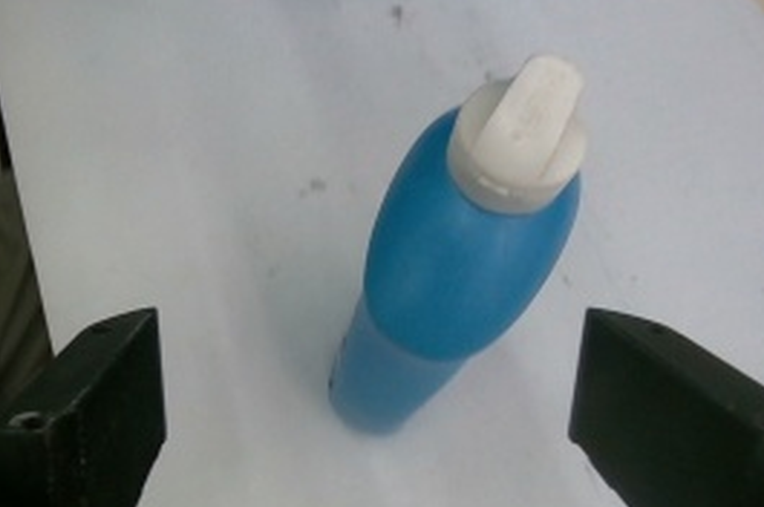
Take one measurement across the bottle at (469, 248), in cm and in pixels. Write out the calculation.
True size ~ 4.9 cm
Endpoints: (381, 204), (541, 284)
Apparent size = sqrt((541 - 381)**2 + (284 - 204)**2) = 179 px
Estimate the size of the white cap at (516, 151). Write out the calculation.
True size ~ 3.1 cm
Endpoints: (516, 79), (516, 211)
Apparent size = 211 - 79 = 132 px
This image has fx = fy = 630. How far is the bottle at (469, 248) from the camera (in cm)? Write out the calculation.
Distance = focal length * true size / apparent size = 630 * 4.9 / 179 = 17.2 cm
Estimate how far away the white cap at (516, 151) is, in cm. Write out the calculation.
Distance = focal length * true size / apparent size = 630 * 3.1 / 132 = 14.8 cm
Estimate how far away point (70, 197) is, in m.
0.353
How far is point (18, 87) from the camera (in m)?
0.378
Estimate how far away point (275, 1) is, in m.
0.409
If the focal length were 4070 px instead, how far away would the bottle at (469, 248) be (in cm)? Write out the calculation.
Distance = focal length * true size / apparent size = 4070 * 4.9 / 179 = 111.4 cm
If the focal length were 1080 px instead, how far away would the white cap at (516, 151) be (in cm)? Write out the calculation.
Distance = focal length * true size / apparent size = 1080 * 3.1 / 132 = 25.4 cm
